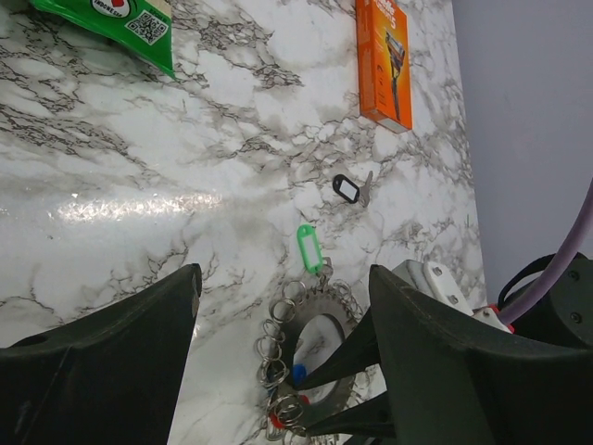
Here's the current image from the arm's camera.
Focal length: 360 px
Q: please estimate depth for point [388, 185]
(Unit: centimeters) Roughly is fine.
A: I'd estimate 50 cm.
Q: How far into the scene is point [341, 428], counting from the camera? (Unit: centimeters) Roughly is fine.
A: I'd say 28 cm.
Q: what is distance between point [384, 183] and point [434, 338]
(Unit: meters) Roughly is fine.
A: They're about 0.43 m apart.
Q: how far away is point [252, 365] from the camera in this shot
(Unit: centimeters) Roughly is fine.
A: Roughly 30 cm from the viewpoint.
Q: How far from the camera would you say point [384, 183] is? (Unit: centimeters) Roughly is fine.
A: Approximately 49 cm.
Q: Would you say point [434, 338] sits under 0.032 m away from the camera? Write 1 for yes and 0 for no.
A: 0
